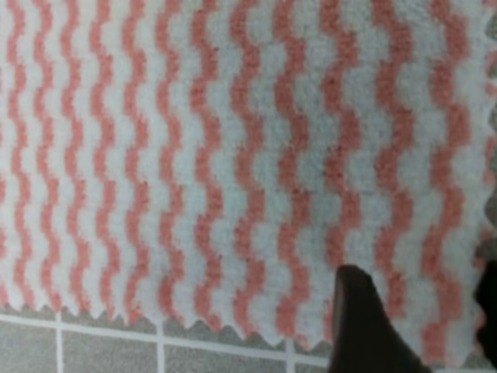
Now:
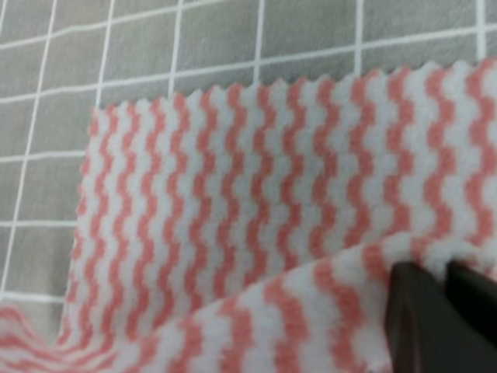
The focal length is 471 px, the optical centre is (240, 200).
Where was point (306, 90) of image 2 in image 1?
out of view
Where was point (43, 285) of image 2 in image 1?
out of view
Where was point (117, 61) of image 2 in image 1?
out of view
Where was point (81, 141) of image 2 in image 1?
out of view
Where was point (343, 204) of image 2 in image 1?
out of view
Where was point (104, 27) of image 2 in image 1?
out of view
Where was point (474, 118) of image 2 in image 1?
out of view
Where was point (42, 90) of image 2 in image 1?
out of view
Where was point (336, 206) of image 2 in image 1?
out of view
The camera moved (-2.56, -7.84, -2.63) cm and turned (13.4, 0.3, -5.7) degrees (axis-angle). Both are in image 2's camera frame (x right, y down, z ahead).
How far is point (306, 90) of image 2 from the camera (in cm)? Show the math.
Match in image 1: out of view, so can't triangulate
Estimated depth: about 21.0 cm
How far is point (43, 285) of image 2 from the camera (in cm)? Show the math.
Match in image 1: out of view, so can't triangulate
Estimated depth: about 24.9 cm
